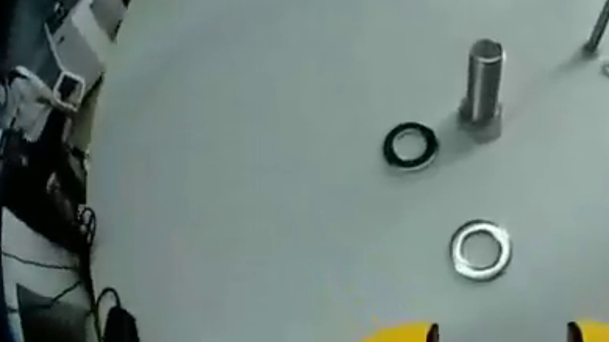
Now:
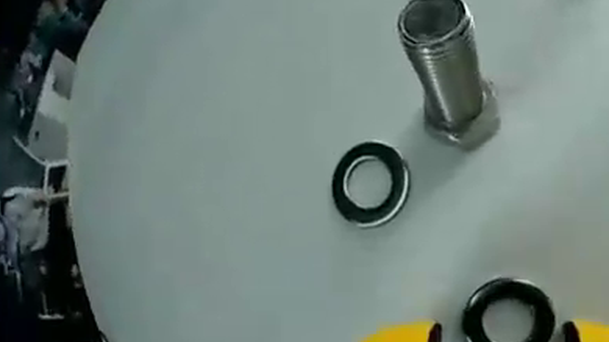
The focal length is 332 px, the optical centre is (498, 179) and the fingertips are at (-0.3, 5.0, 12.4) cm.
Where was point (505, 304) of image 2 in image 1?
[480, 238]
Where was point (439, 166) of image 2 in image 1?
[459, 148]
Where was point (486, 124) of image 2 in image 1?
[492, 131]
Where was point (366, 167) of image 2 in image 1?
[411, 136]
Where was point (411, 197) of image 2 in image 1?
[436, 161]
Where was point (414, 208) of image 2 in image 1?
[437, 168]
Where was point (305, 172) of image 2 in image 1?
[365, 129]
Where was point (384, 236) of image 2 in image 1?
[413, 181]
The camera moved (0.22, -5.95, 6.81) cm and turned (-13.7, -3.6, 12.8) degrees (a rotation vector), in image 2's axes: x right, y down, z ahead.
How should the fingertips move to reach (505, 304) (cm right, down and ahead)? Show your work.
Match in image 1: (480, 238)
Lens distortion: small
Corrected for the turn = (480, 238) rotated by (13.7, 3.6, -12.8) degrees = (505, 159)
Shift in y = 159 - 304 = -145 px
Pixels from centre = 159 - 179 = -20 px
Depth = (focal length * move down - pixels from centre * move ahead) / shift = (332 * (-5.95) - (-20) * 6.81) / (-145) = (-1975.4 - (-136.2)) / (-145) = -1839.2 / (-145) = 12.7 cm
Right of the camera: about 0.3 cm
Down from the camera: about 5.0 cm
Offset = (right, down, depth) - fingertips = (0.3, 5.0, 12.7) - (-0.3, 5.0, 12.4) = (0.6, 0.0, 0.3) cm
Between the fingers? yes
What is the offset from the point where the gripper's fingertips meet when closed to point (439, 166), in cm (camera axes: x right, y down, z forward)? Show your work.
Match in image 1: (459, 148)
Lens distortion: small
Corrected for the turn = (459, 148) rotated by (13.7, 3.6, -12.8) degrees = (463, 73)
Shift in y = 73 - 166 = -93 px
Pixels from centre = 73 - 179 = -106 px
Depth = (focal length * move down - pixels from centre * move ahead) / shift = (332 * (-5.95) - (-106) * 6.81) / (-93) = (-1975.4 - (-721.86)) / (-93) = -1253.54 / (-93) = 13.5 cm
Right of the camera = (x - centre x) * depth / focal length = (439 - 498) * 13.5 / 332 = -2.4 cm
Down from the camera = (y - centre y) * depth / focal length = (166 - 179) * 13.5 / 332 = -0.5 cm
Offset = (right, down, depth) - fingertips = (-2.4, -0.5, 13.5) - (-0.3, 5.0, 12.4) = (-2.1, -5.5, 1.1) cm
Between the fingers? no
